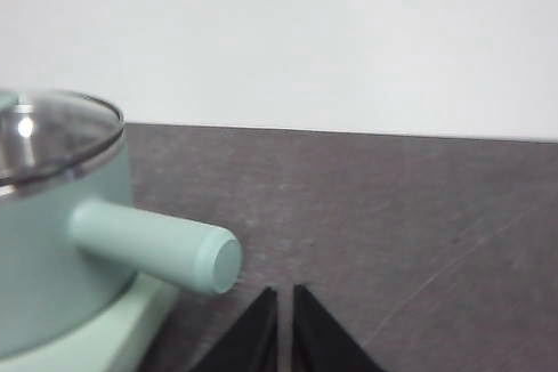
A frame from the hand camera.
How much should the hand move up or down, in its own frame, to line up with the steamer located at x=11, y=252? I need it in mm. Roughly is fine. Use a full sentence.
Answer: For the arm to point straight at the steamer located at x=11, y=252, its up/down shift in the gripper's own frame is 44 millimeters down.
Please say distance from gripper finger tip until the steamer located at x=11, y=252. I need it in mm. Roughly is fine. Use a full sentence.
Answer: The Euclidean distance from the gripper fingertips to the steamer located at x=11, y=252 is 169 millimeters.
